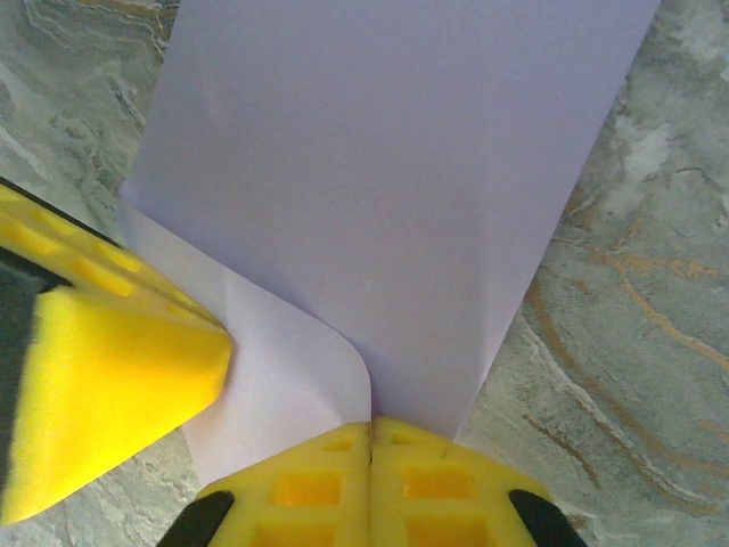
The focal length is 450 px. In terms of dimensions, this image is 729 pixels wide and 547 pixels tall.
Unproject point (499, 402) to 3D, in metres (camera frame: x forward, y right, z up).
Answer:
(0.087, 0.026, -0.025)

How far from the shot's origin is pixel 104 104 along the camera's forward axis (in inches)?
4.48

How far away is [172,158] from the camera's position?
0.355 ft

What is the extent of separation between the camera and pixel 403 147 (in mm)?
90

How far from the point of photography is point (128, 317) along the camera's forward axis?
2.69 inches

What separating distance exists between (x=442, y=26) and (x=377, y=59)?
0.014 meters

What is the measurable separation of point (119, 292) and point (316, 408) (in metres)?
0.045

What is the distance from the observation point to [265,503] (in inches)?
2.46

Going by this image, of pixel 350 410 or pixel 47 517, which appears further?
pixel 47 517

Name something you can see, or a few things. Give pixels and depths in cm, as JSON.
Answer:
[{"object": "sheet", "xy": [387, 171], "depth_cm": 9.1}]

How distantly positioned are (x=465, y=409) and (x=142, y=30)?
117 millimetres

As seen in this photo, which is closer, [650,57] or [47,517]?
[650,57]

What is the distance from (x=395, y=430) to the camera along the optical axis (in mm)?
84

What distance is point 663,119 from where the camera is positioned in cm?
7.6

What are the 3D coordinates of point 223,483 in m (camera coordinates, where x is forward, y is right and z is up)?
(0.067, -0.021, -0.032)

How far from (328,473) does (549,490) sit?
45 millimetres

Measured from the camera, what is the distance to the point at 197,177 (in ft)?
0.348
